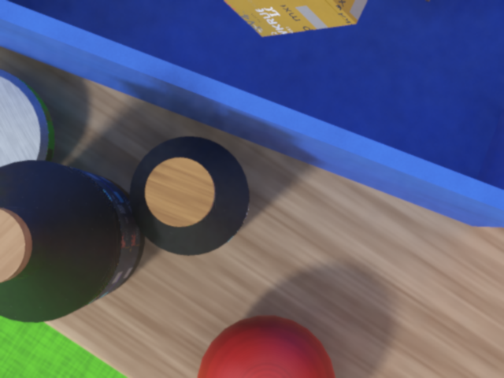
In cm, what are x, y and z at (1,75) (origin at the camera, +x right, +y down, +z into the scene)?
(-14.4, -6.6, 80.3)

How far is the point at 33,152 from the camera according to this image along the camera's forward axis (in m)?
0.80

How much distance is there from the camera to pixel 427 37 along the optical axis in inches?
32.84

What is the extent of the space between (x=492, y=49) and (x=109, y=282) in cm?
29.2

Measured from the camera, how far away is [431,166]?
615 millimetres

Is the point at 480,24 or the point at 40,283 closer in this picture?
the point at 40,283

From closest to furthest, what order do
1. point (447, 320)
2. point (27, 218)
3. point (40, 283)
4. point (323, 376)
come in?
point (27, 218) → point (40, 283) → point (323, 376) → point (447, 320)

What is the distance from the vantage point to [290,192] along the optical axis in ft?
2.74

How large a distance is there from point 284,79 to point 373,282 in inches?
5.21

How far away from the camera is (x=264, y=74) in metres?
0.83

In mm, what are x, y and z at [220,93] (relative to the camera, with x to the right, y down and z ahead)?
(-14, -42, 616)

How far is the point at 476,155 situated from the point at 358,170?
138mm

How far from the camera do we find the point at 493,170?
0.78 m

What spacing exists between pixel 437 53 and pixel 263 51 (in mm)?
104

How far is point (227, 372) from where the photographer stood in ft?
2.51

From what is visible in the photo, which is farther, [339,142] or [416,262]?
[416,262]

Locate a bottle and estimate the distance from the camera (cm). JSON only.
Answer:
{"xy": [189, 195], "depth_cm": 60.4}

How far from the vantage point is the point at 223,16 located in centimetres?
83.4
